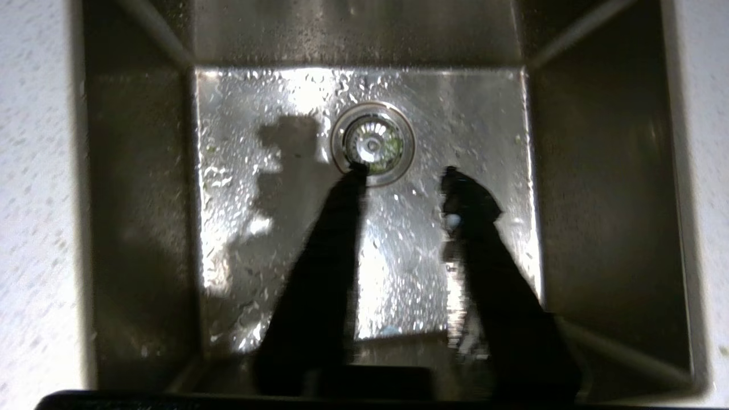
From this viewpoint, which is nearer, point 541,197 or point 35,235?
point 35,235

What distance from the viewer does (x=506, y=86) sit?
0.54 metres

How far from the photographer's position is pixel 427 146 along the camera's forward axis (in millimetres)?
536

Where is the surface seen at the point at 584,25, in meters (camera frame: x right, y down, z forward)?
(0.243, -0.210, 0.414)

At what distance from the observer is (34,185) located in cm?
26.0

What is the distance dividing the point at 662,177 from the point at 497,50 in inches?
9.52

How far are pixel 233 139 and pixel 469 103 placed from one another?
1.083ft

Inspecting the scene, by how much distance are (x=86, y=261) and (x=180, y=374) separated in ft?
0.66

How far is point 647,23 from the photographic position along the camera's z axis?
0.37 m

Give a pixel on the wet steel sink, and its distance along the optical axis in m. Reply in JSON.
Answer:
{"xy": [598, 170], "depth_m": 0.433}

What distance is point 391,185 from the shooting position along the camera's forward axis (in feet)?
1.72

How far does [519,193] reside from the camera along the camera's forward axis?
0.55 meters

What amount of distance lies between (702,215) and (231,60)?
0.54m

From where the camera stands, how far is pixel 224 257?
0.48 meters

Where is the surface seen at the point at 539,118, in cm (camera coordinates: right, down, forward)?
(24.2, -13.3, 52.4)

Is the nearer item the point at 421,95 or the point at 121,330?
the point at 121,330

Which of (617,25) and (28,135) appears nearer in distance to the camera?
(28,135)

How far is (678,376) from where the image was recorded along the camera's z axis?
0.36 metres
